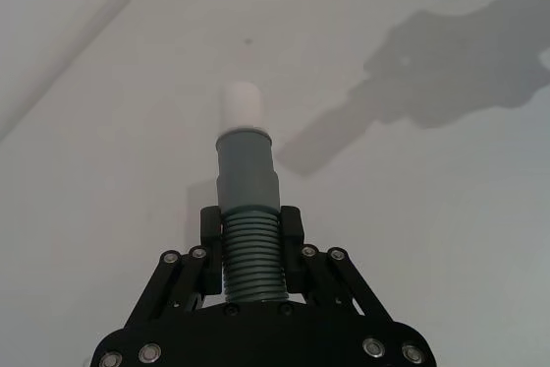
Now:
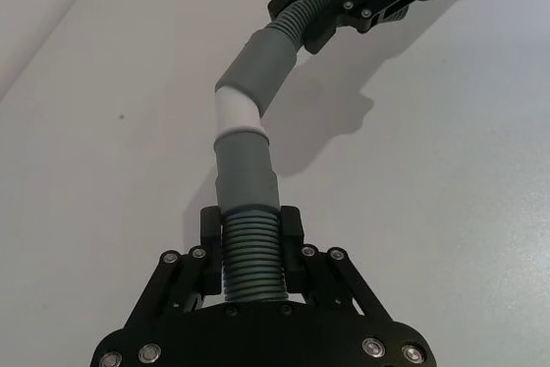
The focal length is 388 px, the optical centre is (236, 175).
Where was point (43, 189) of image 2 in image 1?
[167, 102]
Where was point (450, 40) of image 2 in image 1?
out of view
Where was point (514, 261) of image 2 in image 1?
out of view
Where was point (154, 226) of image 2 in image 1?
[284, 158]
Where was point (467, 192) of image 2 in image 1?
out of view
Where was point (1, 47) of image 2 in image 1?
out of view
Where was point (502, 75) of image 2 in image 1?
out of view
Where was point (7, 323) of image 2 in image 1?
[123, 226]
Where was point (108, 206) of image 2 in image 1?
hidden
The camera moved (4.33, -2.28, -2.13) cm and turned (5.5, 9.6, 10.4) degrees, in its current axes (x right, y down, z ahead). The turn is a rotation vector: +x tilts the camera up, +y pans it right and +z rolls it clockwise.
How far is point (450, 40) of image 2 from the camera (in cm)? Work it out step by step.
In image 1: out of view, so can't triangulate
Depth ≈ 29.8 cm
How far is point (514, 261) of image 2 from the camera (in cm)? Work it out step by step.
In image 1: out of view, so can't triangulate
Depth ≈ 20.8 cm
